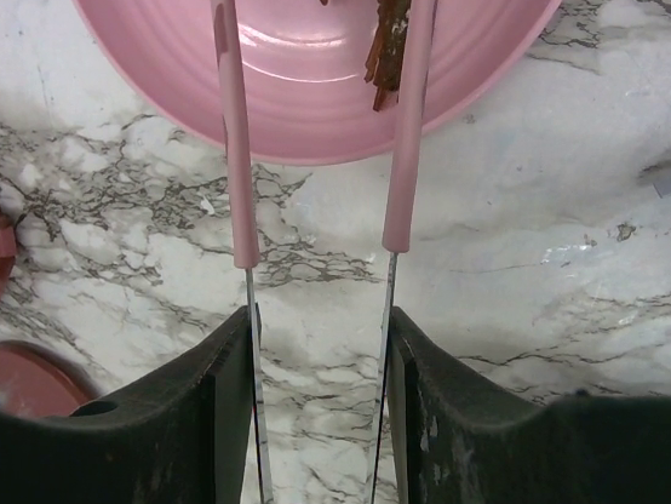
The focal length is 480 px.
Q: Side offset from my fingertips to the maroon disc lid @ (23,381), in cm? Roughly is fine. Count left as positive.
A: 21
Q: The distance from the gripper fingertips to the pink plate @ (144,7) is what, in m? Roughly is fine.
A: 0.16
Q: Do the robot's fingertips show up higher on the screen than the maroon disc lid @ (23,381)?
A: yes
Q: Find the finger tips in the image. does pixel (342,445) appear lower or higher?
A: lower
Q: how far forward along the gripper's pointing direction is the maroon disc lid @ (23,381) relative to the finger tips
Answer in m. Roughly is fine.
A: 0.06
